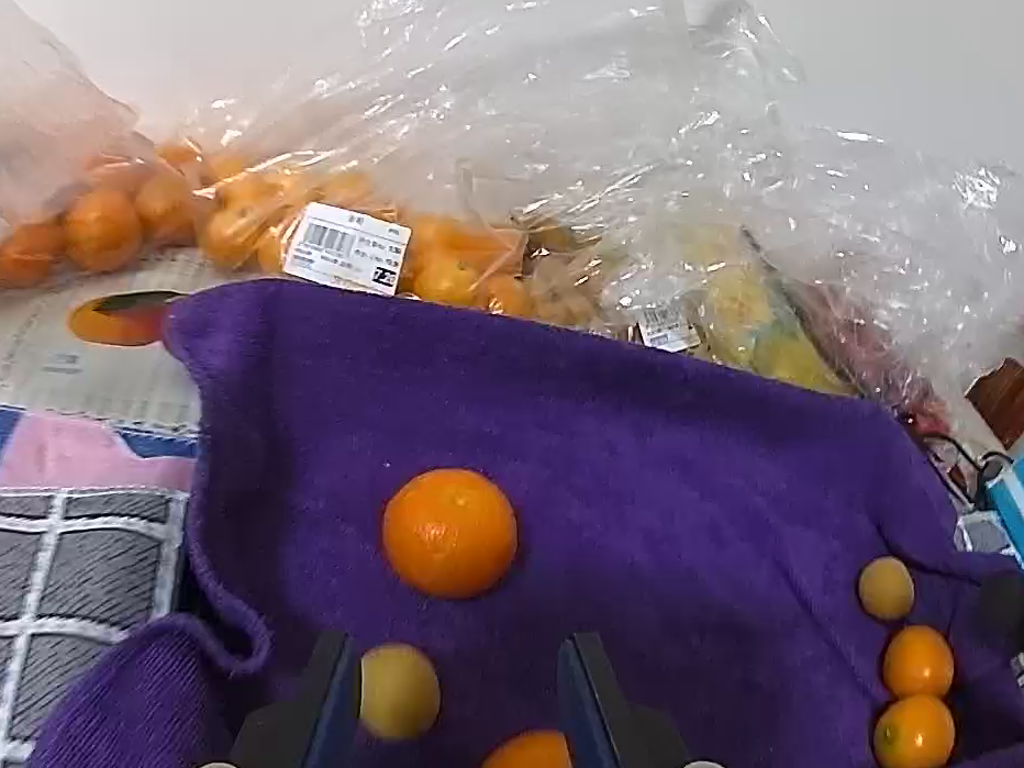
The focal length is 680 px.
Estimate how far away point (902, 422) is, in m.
0.350
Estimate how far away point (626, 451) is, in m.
0.286
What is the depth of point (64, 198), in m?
0.256
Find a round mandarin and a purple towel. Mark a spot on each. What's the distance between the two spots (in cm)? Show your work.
Round mandarin: at (447, 531), depth ≈ 19.7 cm
Purple towel: at (689, 486), depth ≈ 28.3 cm
Gap across the image ≈ 10.4 cm
Depth gap = 28.3 - 19.7 = 8.6 cm
Distance = sqrt(gap across the image^2 + depth gap^2) = sqrt(10.4^2 + 8.6^2) = 13.5 cm
